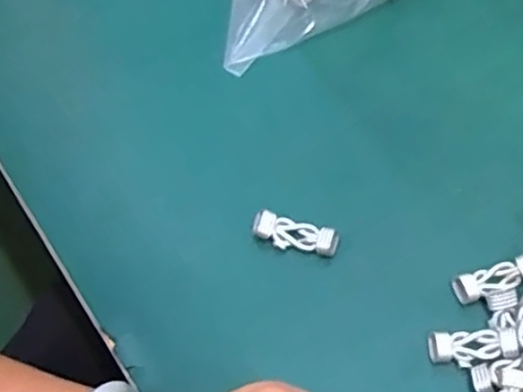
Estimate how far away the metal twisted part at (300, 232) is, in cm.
36.2
